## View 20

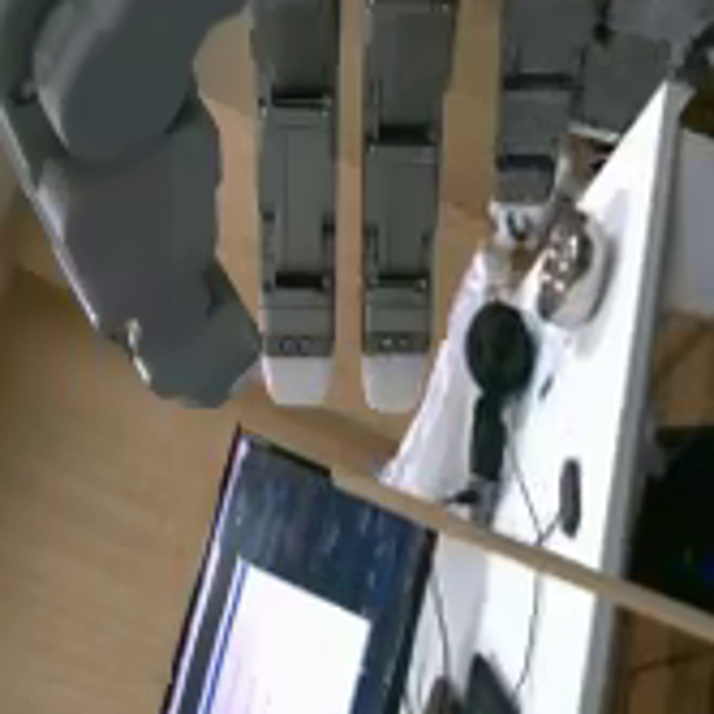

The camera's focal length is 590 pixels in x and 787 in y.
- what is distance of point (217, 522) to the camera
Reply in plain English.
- Approximately 90.2 cm.
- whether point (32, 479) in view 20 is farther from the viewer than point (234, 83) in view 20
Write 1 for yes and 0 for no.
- 0
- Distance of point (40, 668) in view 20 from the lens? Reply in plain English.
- About 243.7 cm.
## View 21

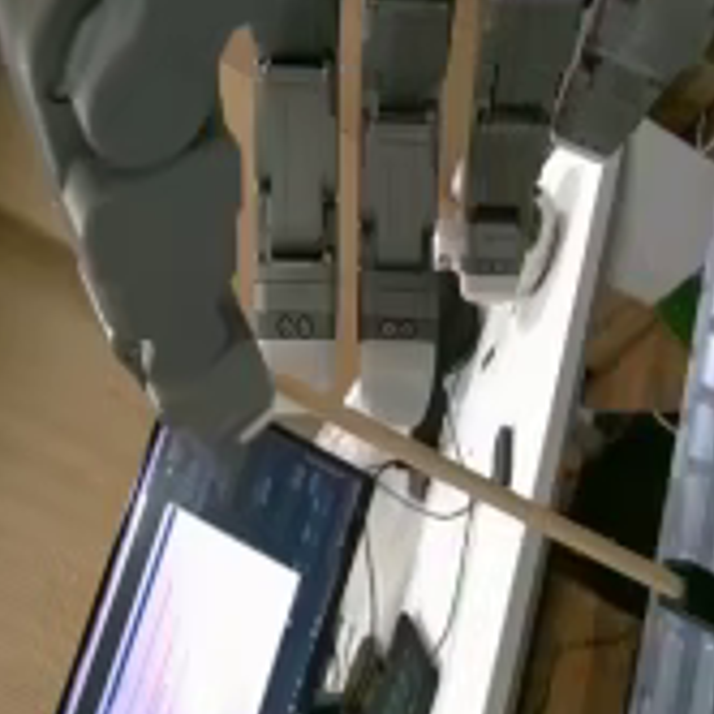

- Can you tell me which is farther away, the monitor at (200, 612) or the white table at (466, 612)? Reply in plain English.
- The monitor sits farther back.
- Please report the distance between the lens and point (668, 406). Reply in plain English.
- 157.6 cm, roughly.
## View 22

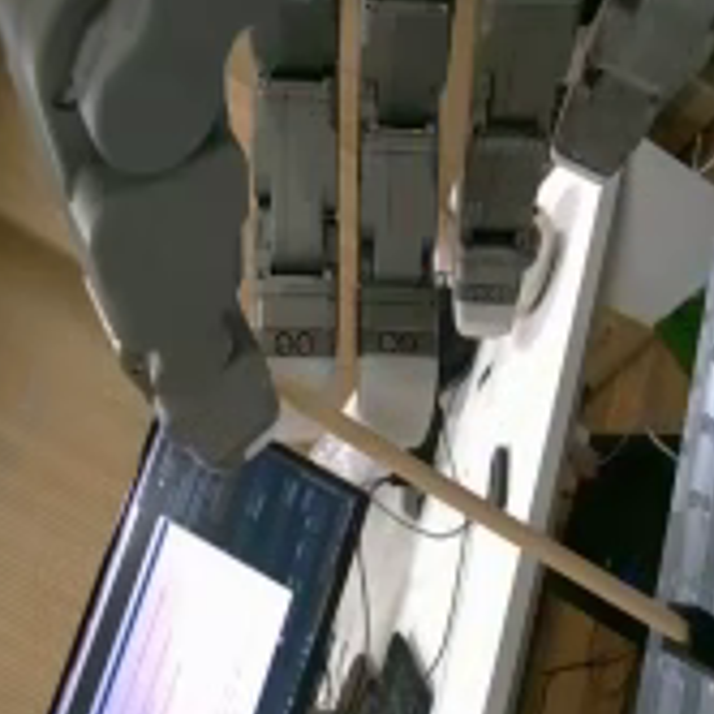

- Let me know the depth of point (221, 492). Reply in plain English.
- The depth is 86.1 cm.
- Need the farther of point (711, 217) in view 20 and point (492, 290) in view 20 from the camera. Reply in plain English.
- I think point (492, 290) in view 20.
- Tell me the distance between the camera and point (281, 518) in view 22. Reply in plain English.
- Estimated at 85.3 cm.
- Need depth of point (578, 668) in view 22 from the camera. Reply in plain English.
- Somewhere near 154.6 cm.
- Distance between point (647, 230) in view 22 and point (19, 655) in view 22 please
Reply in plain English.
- Straight line: 254.0 cm.
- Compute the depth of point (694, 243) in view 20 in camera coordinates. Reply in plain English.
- Roughly 61.6 cm from the viewpoint.
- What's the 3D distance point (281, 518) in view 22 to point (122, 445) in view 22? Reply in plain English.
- approx 186.1 cm
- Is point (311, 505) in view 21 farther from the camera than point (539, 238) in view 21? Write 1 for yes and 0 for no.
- 1
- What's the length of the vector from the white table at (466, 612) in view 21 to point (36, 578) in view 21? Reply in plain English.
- Straight line: 231.2 cm.
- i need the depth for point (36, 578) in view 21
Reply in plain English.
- 239.5 cm from the camera.
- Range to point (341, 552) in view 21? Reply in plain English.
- Point (341, 552) in view 21 sits about 84.8 cm away.
